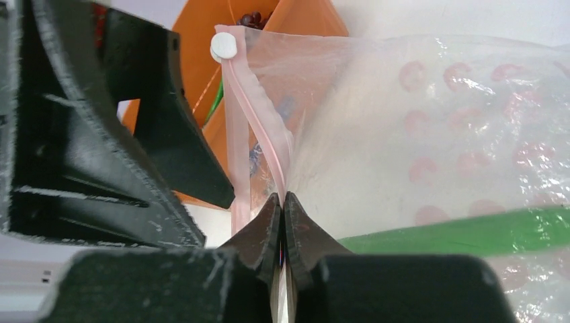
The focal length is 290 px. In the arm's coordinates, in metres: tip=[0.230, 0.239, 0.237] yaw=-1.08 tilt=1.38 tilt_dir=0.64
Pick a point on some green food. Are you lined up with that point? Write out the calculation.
Green food: at (533, 229)
Going straight down, the gripper lands at: (400, 243)
Error right in the picture ≈ 0.104 m
Error up in the picture ≈ 0.003 m
Picture right, in the arm's axes = (cos(yaw), sin(yaw)) = (cos(-1.08), sin(-1.08)) = (0.471, -0.882)
Picture up, in the arm's axes = (-sin(yaw), cos(yaw)) = (0.882, 0.471)
Move = error right × picture right + error up × picture up = 0.104 × (0.471, -0.882) + 0.003 × (0.882, 0.471) = (0.052, -0.090) m
New position = tip + move = (0.230, 0.239) + (0.052, -0.090) = (0.282, 0.149) m
Distance to move = √(0.052² + (-0.090)²) = 0.104 m
Lined up (within 0.02 m)? 0.104 ≥ 0.02, so no
